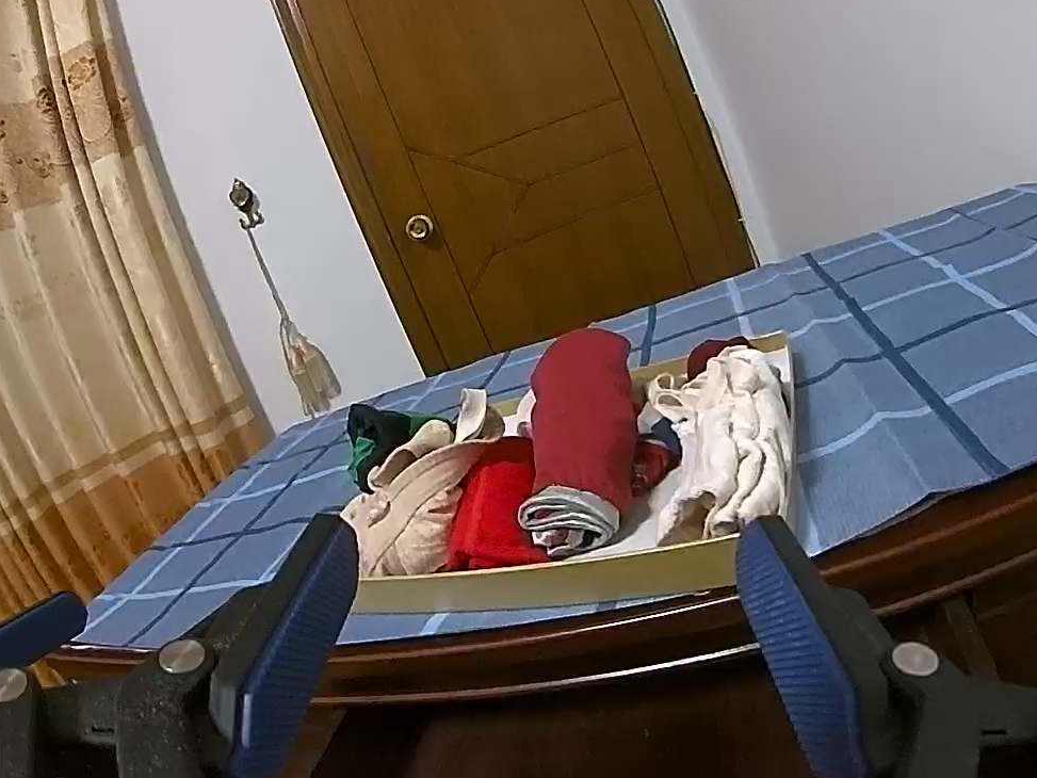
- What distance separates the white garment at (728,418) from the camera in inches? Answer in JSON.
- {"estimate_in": 12.3}
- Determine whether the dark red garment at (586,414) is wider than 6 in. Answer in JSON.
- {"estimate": false}
